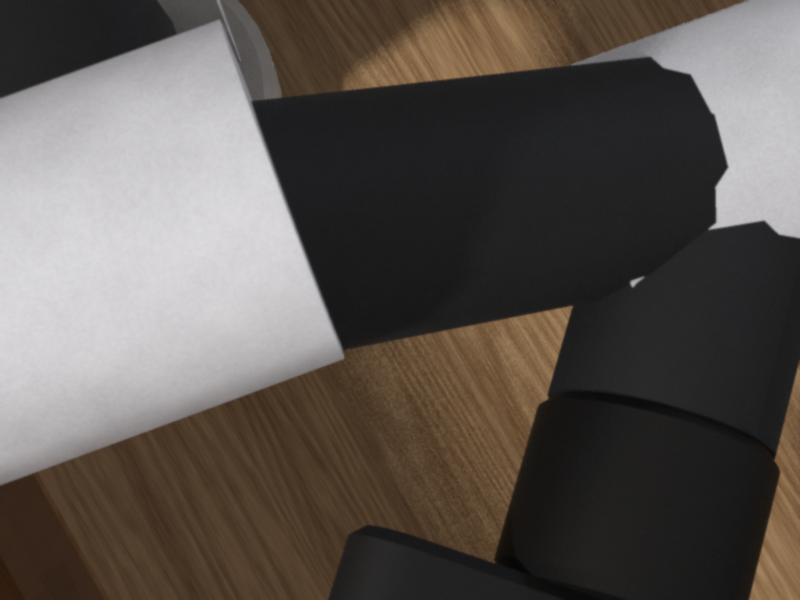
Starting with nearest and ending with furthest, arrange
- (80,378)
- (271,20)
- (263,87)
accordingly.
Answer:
1. (80,378)
2. (263,87)
3. (271,20)

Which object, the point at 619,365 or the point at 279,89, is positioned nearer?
the point at 619,365

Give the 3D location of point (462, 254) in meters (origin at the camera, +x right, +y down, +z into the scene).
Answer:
(0.013, -0.009, 0.336)

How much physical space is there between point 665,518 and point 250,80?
0.241 metres

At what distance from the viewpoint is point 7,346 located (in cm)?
29.2

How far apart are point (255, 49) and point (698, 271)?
8.47 inches

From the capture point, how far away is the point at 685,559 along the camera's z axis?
1.145ft

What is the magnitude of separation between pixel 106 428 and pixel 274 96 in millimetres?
240

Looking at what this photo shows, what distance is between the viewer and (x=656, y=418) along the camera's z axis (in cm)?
35.6

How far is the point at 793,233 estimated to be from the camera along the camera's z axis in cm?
37.2

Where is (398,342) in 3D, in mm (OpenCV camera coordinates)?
(-1, 15, 559)

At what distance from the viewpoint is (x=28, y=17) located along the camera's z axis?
13.31 inches

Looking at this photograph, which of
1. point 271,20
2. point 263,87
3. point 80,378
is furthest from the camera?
point 271,20

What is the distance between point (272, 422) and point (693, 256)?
22.5 centimetres

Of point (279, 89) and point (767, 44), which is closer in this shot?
point (767, 44)

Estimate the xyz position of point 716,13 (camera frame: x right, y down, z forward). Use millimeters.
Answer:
(76, -69, 391)

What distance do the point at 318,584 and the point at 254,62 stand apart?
17.6 cm

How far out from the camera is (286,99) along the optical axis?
33.6cm

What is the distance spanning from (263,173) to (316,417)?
0.893 feet

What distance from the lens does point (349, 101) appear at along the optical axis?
1.109 feet

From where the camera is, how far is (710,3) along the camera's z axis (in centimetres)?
56.9

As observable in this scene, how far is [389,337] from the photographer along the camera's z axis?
34.7 cm
